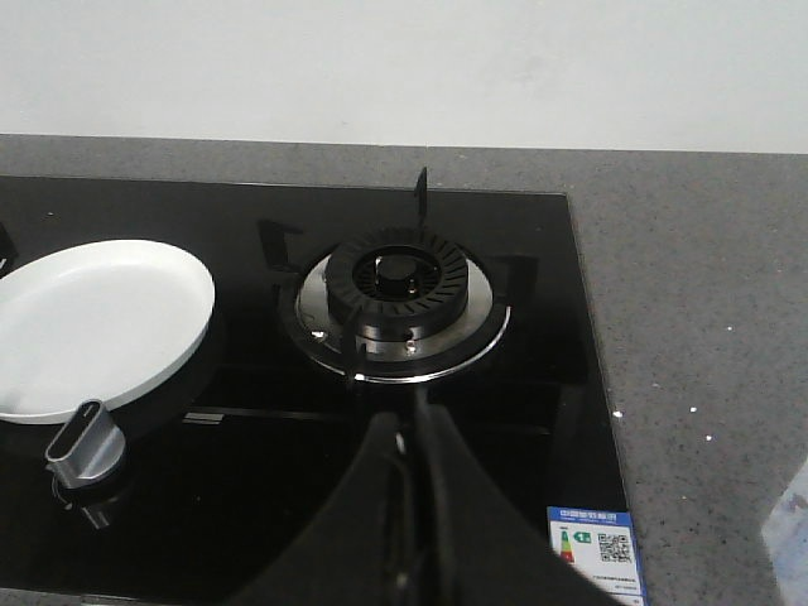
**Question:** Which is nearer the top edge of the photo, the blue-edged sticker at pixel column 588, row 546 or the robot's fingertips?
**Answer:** The robot's fingertips are nearer the top of the photo than the blue-edged sticker at pixel column 588, row 546.

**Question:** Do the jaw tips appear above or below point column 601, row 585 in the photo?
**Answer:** The jaw tips appear above point column 601, row 585 in the photo.

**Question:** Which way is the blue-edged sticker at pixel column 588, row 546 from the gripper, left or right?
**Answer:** I'm going with right.

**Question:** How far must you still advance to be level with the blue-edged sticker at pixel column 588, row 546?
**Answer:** 17.0 centimeters.

